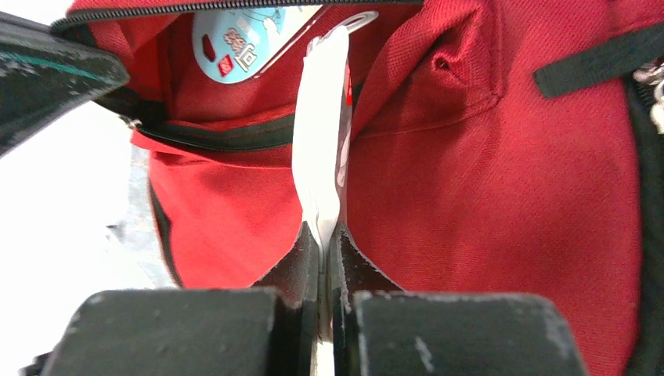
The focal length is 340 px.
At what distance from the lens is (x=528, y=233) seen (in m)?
0.113

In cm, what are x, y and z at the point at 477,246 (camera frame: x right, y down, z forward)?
(5.4, 2.1, 12.5)

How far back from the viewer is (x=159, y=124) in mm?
204

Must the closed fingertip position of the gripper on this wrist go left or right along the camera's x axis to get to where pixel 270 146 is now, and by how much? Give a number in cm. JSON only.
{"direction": "left", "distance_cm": 3.2}

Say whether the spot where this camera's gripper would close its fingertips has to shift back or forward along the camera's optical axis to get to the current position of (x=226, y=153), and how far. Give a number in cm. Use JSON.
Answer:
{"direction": "forward", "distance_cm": 5.0}

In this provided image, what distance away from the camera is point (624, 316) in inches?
3.88

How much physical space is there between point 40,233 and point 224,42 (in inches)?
22.59

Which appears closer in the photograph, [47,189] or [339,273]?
[339,273]

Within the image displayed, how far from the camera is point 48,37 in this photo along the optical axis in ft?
0.416

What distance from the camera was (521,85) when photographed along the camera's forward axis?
10.7 centimetres

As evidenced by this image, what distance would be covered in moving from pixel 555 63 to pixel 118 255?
0.675 meters

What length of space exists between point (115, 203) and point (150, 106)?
0.529 m

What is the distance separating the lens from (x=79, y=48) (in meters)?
0.131

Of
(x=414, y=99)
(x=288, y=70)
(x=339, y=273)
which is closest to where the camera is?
(x=339, y=273)

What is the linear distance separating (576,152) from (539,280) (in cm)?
4.4

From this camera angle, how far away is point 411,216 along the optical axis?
0.145 meters

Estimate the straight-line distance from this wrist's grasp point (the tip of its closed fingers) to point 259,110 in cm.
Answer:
9.5

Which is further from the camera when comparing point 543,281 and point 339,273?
point 543,281

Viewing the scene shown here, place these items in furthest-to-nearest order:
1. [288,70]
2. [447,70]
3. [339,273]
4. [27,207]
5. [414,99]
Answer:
1. [27,207]
2. [288,70]
3. [414,99]
4. [447,70]
5. [339,273]

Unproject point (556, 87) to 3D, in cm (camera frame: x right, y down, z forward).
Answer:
(6.8, -3.1, 10.0)

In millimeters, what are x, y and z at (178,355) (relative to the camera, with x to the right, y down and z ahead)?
(-14, 15, 31)

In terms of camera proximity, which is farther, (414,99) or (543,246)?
(414,99)

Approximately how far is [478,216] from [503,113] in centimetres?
3.7

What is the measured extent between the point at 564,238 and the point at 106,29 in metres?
0.186

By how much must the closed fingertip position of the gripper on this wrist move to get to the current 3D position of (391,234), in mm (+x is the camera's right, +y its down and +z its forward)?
(29, 4, 3)

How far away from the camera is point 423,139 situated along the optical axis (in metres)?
0.138

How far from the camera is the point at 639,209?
9.6 cm
